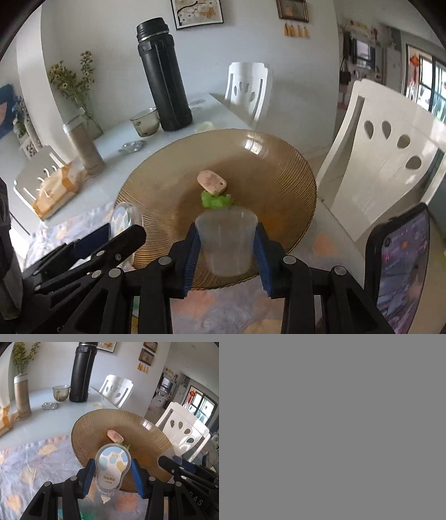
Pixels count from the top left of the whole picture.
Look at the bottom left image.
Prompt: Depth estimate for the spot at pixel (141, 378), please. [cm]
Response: 108.1 centimetres

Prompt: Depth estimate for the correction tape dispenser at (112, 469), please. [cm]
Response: 10.5 centimetres

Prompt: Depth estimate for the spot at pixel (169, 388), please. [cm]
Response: 338.3 centimetres

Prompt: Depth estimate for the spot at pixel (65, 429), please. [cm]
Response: 28.5 centimetres

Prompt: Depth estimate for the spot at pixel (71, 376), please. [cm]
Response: 39.9 centimetres

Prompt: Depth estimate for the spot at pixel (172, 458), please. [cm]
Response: 14.2 centimetres

